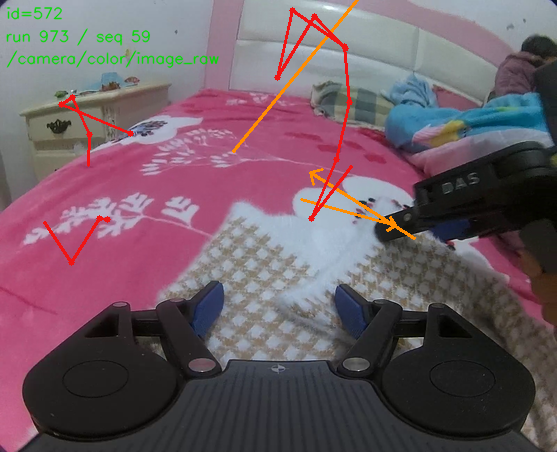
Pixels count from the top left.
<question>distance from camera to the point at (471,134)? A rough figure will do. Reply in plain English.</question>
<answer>From where the picture was taken, the point at (471,134) is about 282 mm away.</answer>
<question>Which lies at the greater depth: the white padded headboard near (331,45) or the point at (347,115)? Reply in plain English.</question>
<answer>Depth comparison of the white padded headboard near (331,45) and the point at (347,115): the farther is the white padded headboard near (331,45).</answer>
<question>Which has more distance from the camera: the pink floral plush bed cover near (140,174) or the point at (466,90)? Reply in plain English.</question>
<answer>Between the point at (466,90) and the pink floral plush bed cover near (140,174), the greater distance from the camera belongs to the point at (466,90).</answer>
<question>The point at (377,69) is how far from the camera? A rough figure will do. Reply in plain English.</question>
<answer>The camera depth at the point at (377,69) is 706 mm.</answer>
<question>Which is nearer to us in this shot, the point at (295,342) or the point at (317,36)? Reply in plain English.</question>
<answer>Looking at the point at (295,342) and the point at (317,36), the camera sits closer to the point at (295,342).</answer>
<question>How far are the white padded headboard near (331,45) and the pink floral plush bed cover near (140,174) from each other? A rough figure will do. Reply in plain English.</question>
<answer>The pink floral plush bed cover near (140,174) lies at a distance from the white padded headboard near (331,45) of about 751 mm.</answer>
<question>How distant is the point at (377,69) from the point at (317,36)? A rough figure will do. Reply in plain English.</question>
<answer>A string stretched from the point at (317,36) to the point at (377,69) would measure 224 mm.</answer>
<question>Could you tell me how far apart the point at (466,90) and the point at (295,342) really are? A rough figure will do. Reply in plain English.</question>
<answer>The distance from the point at (466,90) to the point at (295,342) is 1039 mm.</answer>
